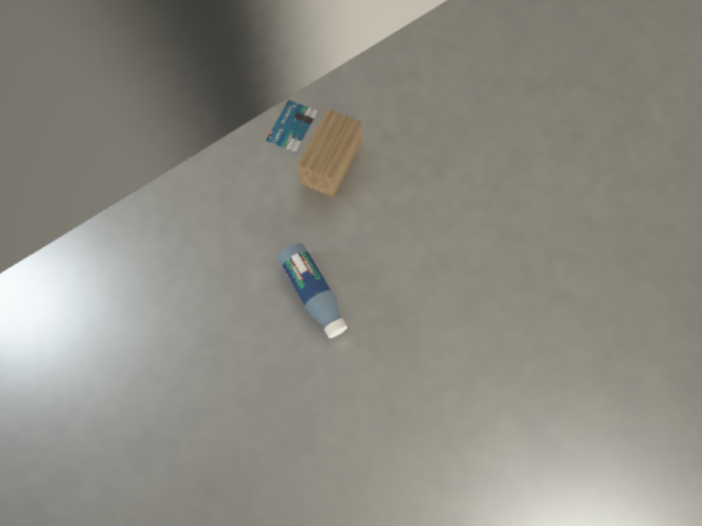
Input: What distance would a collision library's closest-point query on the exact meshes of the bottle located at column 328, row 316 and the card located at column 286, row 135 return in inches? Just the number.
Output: 6.8
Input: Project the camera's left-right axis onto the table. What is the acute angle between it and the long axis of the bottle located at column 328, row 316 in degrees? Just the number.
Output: 60
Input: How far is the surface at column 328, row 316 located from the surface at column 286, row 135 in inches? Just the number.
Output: 12.9
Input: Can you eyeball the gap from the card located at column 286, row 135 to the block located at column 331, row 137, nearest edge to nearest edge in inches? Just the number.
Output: 1.3
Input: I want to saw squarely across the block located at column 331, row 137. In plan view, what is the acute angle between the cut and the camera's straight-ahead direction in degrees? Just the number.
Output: 66
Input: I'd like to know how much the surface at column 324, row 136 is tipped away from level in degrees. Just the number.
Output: 0
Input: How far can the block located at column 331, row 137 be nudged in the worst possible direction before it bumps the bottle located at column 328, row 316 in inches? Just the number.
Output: 3.9
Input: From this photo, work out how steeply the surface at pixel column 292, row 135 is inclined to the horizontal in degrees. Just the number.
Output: 0
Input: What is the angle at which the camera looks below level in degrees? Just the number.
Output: 69
